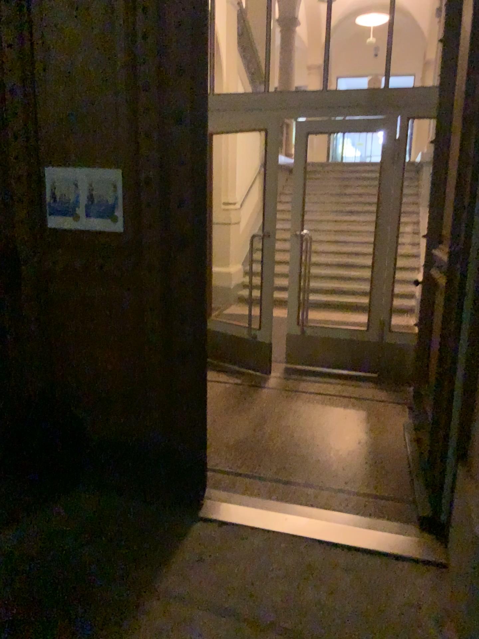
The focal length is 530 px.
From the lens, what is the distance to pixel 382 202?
177 inches

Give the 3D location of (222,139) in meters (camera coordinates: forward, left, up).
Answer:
(4.73, 0.15, 1.53)

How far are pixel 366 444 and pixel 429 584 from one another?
1.32 m

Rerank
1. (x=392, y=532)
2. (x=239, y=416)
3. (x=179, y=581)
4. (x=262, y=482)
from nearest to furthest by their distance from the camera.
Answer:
(x=179, y=581) → (x=392, y=532) → (x=262, y=482) → (x=239, y=416)

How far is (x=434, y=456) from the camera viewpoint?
101 inches

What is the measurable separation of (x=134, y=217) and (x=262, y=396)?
2.17 meters

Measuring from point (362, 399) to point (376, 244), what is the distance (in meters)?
1.33

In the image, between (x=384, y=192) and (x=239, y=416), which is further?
(x=384, y=192)

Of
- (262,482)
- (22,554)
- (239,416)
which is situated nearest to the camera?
(22,554)

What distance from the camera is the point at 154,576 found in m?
2.26

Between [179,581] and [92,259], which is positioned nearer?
[179,581]

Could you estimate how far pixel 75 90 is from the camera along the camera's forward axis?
2555 millimetres

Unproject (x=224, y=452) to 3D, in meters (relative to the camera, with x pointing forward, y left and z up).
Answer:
(3.37, 0.09, -0.88)

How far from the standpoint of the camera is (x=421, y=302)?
310 cm

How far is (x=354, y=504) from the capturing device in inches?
111

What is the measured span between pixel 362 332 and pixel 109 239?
284cm

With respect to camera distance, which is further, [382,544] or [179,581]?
[382,544]

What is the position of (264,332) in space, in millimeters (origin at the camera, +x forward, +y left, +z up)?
(4852, -237, -178)

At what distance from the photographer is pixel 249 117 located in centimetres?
453

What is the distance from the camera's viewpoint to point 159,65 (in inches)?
94.2

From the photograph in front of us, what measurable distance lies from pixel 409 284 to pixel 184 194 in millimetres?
2788

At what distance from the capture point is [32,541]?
2.48m

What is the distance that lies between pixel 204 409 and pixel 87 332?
770mm
